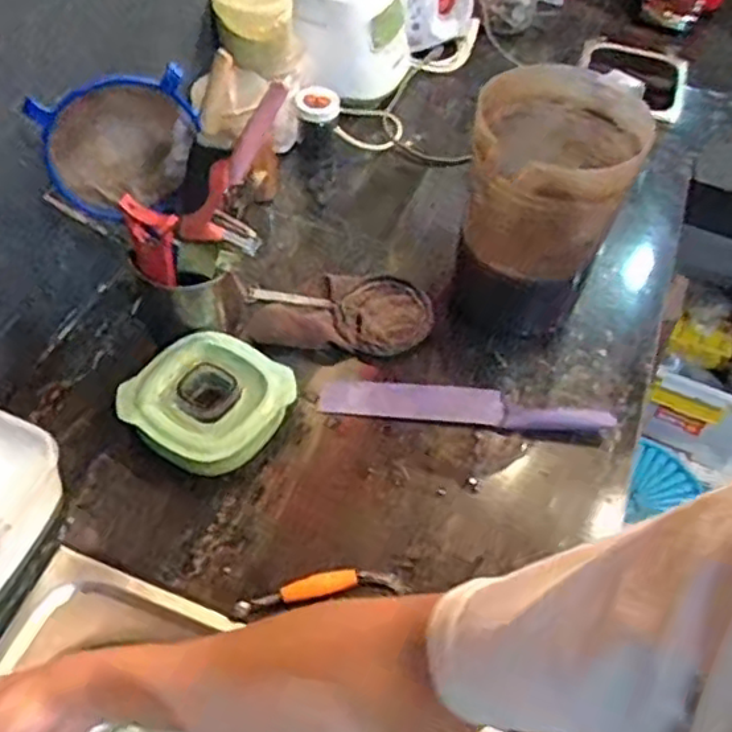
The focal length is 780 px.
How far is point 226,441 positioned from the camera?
0.73 m

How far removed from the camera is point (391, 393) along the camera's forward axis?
0.80 metres

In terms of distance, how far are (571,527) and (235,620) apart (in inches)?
12.40

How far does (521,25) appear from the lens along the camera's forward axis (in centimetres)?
124.1

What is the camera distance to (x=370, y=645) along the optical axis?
0.44 m

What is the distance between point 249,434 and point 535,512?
280 mm

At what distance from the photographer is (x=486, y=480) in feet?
2.46

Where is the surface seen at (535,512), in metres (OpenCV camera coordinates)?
(0.160, 0.137, 0.730)

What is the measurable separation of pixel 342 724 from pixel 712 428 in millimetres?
1247

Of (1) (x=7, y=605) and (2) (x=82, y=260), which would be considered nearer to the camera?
(1) (x=7, y=605)

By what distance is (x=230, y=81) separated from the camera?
0.88m

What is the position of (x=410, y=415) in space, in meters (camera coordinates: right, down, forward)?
(0.045, 0.050, 0.787)

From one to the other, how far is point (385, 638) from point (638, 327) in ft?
1.91

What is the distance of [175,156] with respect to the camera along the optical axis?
70.9cm

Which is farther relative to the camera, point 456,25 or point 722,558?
point 456,25

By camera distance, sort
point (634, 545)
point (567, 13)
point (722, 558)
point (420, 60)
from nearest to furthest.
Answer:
point (722, 558), point (634, 545), point (420, 60), point (567, 13)

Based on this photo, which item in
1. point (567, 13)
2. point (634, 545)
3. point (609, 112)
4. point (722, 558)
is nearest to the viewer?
point (722, 558)

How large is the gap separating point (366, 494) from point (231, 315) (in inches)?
9.65

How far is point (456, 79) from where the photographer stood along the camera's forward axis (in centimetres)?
116.9

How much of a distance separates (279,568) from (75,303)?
372 mm

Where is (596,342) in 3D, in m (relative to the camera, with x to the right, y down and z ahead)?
(0.259, -0.026, 0.871)

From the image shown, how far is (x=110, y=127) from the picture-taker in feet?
2.29
